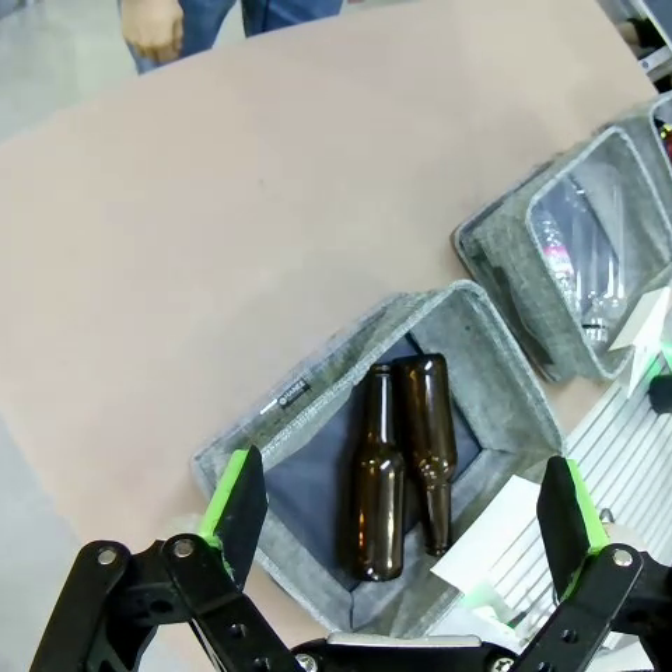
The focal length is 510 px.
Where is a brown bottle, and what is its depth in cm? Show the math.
Position in the image: (380, 469)
Edge pixels: (376, 580), (382, 366)
Apparent size = sqrt((382 - 376)^2 + (580 - 366)^2) = 214 px
True size: about 20.3 cm
Depth = focal length * true size / apparent size = 510 * 20.3 / 214 = 48.4 cm
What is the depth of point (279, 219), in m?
0.485
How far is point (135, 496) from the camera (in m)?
0.397
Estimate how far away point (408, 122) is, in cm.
56.6
